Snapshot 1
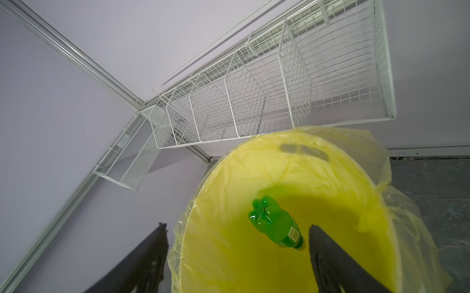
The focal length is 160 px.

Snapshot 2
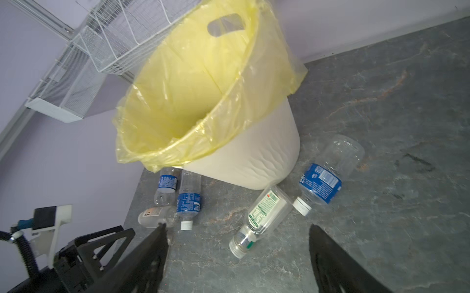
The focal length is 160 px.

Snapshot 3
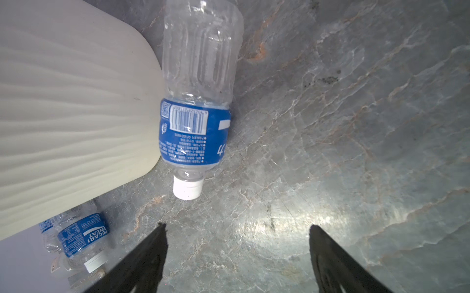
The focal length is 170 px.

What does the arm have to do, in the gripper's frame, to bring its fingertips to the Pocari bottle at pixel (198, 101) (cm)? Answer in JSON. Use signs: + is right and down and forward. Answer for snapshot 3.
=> {"right_cm": -2.8, "down_cm": -5.6, "forward_cm": 6.5}
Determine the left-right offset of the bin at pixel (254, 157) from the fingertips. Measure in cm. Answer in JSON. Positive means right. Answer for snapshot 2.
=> {"right_cm": 2.8}
